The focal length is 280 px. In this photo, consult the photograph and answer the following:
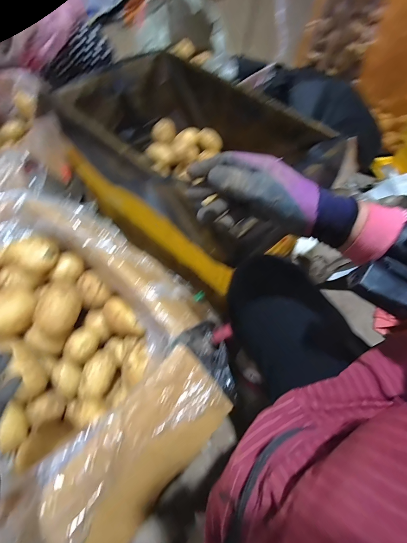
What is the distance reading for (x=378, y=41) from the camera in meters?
1.324

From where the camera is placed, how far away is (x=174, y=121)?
41.02 inches

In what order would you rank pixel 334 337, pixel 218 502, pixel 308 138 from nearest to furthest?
pixel 218 502
pixel 334 337
pixel 308 138

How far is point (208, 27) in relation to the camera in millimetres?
944

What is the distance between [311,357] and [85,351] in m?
0.411

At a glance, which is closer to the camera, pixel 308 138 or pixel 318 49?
pixel 308 138

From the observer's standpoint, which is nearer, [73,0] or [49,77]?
[73,0]

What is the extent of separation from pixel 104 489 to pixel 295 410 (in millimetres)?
261

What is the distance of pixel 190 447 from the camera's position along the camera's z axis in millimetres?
441

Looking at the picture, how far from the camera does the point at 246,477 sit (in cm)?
31.6

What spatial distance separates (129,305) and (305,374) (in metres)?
0.328

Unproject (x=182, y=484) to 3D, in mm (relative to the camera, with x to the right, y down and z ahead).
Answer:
(-47, 486, 642)

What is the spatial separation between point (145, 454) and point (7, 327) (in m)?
0.344

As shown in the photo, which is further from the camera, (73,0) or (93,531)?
(73,0)

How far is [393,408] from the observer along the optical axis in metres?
0.231

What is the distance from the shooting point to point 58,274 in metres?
0.588

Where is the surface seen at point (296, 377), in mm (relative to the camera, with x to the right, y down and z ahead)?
(141, 160, 426)

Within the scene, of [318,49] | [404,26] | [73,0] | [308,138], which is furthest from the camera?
[318,49]

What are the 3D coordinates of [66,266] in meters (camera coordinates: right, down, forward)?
(-0.291, -0.011, 0.599)

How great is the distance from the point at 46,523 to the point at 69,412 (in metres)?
0.218

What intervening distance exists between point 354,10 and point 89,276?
1520 mm

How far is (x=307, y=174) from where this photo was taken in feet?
1.888

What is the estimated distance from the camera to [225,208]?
349 mm
